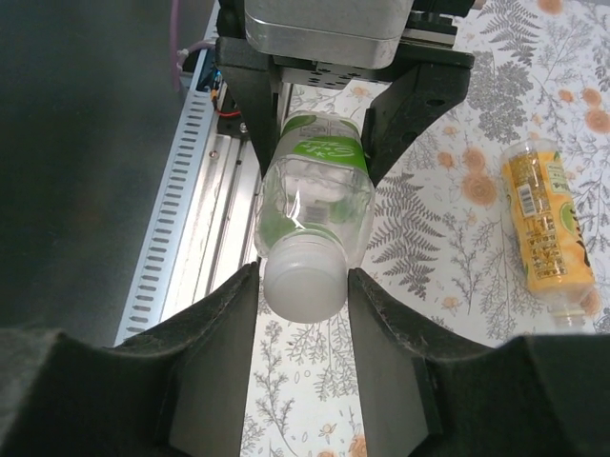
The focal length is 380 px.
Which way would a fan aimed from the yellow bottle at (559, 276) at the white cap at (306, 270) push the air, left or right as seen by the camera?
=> left
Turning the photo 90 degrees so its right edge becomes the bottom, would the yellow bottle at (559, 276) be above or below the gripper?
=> below
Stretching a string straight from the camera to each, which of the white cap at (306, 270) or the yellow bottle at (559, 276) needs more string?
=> the yellow bottle
